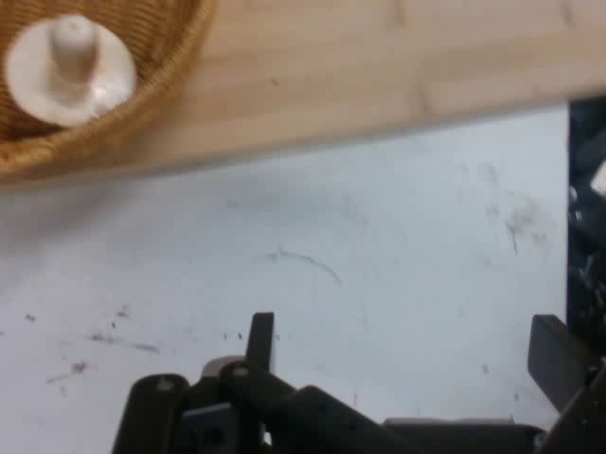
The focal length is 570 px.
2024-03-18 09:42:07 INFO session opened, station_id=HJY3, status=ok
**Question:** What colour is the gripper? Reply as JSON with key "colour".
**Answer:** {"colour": "black"}

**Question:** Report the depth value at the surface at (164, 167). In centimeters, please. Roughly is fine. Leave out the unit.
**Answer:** 40

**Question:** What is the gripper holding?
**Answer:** The gripper isn't holding anything.

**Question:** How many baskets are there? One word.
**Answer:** One

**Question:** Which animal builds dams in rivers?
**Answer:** Beavers build dams in rivers and streams.

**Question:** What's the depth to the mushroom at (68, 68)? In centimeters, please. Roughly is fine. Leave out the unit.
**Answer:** 34

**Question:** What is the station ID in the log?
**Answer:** The station ID is HJY3.

